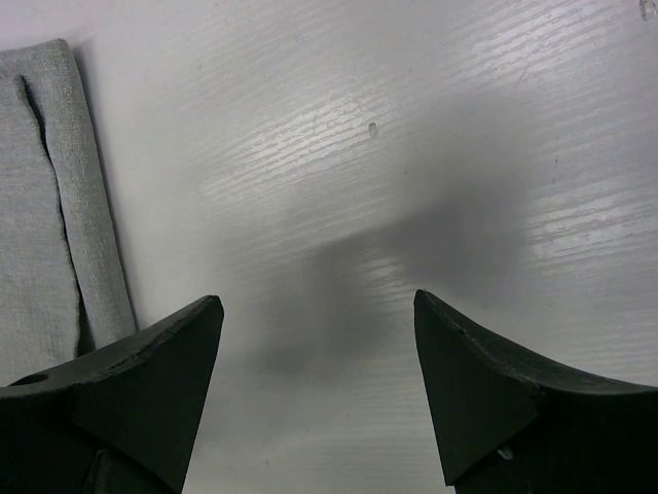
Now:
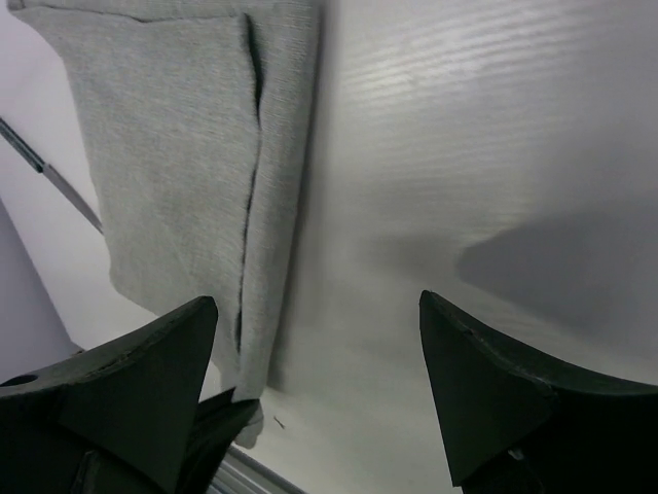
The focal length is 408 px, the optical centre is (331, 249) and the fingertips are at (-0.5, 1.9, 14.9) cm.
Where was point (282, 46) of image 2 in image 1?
[50, 87]
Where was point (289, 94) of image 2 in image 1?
[67, 125]
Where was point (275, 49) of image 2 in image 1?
[45, 91]
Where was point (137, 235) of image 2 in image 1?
out of view
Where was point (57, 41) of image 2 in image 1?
out of view
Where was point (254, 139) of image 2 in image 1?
[50, 177]
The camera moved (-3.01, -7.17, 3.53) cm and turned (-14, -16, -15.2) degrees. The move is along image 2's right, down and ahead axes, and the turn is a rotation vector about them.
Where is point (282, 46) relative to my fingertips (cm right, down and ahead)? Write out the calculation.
Same point in image 1: (50, 87)
Lens distortion: small
Without the rotation = (50, 87) rotated by (14, 16, 15.2) degrees = (228, -69)
Disparity in y = -69 − 46 = -115 px
Pixels from centre = -69 − 249 = -318 px
Depth = (focal length × move down − pixels from centre × move ahead) ÷ disparity = (408 × (-7.17) − (-318) × 3.53) ÷ (-115) = (-2925.36 − (-1122.54)) ÷ (-115) = -1802.82 ÷ (-115) = 15.7 cm
Right of the camera = (x − centre x) × depth ÷ focal length = (282 − 331) × 15.7 ÷ 408 = -1.9 cm
Down from the camera = (y − centre y) × depth ÷ focal length = (46 − 249) × 15.7 ÷ 408 = -7.8 cm
From the fingertips = (right, down, depth) − fingertips = (-1.9, -7.8, 15.7) − (-0.5, 1.9, 14.9) = (-1.4, -9.7, 0.8) cm
Would the fingertips close on that exact spot? no
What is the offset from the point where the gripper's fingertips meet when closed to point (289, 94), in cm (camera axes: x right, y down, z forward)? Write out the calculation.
Same point in image 1: (67, 125)
Lens distortion: small
Without the rotation = (67, 125) rotated by (14, 16, 15.2) degrees = (237, -24)
Disparity in y = -24 − 94 = -118 px
Pixels from centre = -24 − 249 = -273 px
Depth = (focal length × move down − pixels from centre × move ahead) ÷ disparity = (408 × (-7.17) − (-273) × 3.53) ÷ (-118) = (-2925.36 − (-963.69)) ÷ (-118) = -1961.67 ÷ (-118) = 16.6 cm
Right of the camera = (x − centre x) × depth ÷ focal length = (289 − 331) × 16.6 ÷ 408 = -1.7 cm
Down from the camera = (y − centre y) × depth ÷ focal length = (94 − 249) × 16.6 ÷ 408 = -6.3 cm
From the fingertips = (right, down, depth) − fingertips = (-1.7, -6.3, 16.6) − (-0.5, 1.9, 14.9) = (-1.2, -8.2, 1.7) cm
Would the fingertips close on that exact spot? no
